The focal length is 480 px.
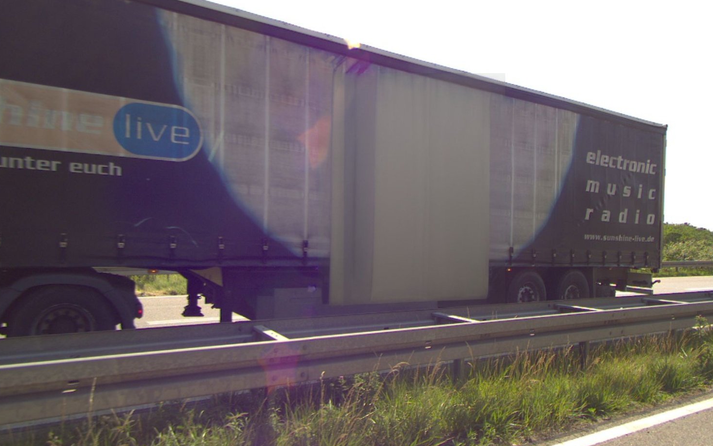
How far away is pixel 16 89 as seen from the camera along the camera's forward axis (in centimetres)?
423

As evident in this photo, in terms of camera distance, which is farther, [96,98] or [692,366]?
[692,366]

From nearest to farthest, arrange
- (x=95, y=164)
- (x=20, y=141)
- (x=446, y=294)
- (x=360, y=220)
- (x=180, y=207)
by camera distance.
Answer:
1. (x=20, y=141)
2. (x=95, y=164)
3. (x=180, y=207)
4. (x=360, y=220)
5. (x=446, y=294)

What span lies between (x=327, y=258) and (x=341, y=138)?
1524mm

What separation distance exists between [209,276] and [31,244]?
178cm

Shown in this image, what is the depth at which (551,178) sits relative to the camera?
8.76 m

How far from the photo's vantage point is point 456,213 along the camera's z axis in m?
7.47

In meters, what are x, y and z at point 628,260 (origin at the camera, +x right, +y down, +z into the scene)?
(5.58, 0.75, 10.27)

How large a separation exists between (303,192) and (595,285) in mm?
6716

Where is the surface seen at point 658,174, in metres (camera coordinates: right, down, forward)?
(6.47, -1.00, 10.80)

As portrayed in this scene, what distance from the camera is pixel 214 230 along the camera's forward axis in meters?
5.31

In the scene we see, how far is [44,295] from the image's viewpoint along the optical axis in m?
4.44

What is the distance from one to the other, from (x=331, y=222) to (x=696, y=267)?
90.4ft

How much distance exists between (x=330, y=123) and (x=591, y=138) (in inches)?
226

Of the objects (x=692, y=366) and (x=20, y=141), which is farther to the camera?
(x=692, y=366)

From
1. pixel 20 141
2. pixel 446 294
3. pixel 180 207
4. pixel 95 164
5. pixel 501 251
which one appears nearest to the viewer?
pixel 20 141

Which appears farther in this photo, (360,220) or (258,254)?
(360,220)

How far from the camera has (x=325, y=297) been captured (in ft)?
23.5

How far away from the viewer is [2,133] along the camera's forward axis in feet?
13.8

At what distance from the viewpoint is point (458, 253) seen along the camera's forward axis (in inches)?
295

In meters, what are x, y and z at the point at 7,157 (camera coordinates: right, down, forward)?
(-3.26, -0.59, 4.26)

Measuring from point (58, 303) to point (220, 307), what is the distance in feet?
5.48

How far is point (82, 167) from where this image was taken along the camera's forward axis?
15.1 feet
